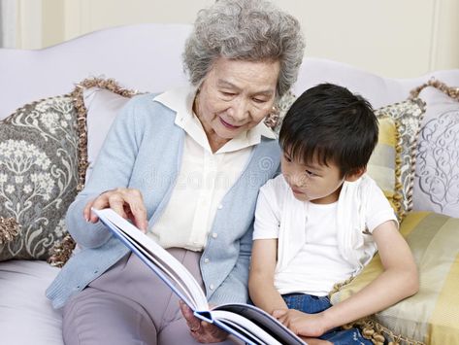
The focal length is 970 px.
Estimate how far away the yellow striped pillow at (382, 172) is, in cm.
189.2
